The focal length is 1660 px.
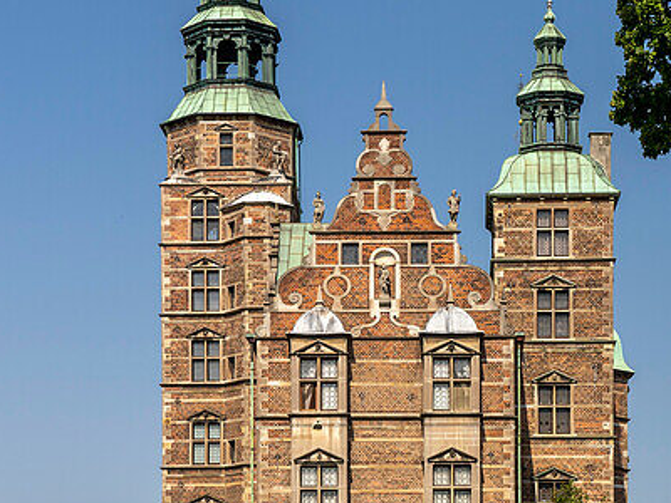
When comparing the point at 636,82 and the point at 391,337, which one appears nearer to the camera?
the point at 636,82

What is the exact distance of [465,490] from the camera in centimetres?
4602

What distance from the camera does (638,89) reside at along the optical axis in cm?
2157

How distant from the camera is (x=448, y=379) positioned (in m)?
46.3

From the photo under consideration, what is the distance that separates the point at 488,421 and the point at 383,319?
13.6 ft

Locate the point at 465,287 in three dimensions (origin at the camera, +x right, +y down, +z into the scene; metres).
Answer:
(3.71, 1.03, 47.32)

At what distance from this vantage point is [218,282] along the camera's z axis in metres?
51.6

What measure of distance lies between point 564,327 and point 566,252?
230cm

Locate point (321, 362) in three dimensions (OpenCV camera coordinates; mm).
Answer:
(-391, 3117, 46564)

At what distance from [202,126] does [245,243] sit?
14.5ft

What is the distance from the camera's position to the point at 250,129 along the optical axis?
5253cm

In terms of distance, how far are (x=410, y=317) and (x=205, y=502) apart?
8.85 metres

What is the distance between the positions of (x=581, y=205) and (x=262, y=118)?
10.5 metres

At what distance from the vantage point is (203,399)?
51.0 meters

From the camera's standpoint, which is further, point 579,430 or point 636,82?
point 579,430

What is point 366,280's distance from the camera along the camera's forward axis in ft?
156

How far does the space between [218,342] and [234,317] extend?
109cm

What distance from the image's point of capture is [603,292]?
49241 mm

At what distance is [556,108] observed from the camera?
5233cm

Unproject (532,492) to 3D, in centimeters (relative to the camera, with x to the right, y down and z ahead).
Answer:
(578, 706, 4867)
